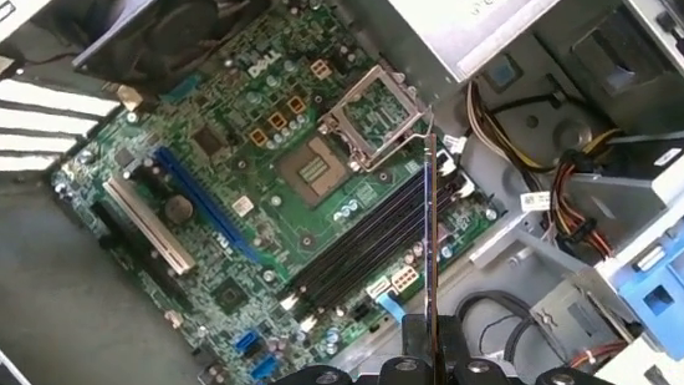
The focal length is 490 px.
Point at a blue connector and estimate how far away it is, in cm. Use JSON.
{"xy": [268, 365], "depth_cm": 36.6}
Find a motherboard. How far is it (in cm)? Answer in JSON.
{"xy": [256, 198], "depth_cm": 36.6}
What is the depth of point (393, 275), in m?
0.360
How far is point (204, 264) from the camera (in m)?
0.367
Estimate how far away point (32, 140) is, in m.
0.315
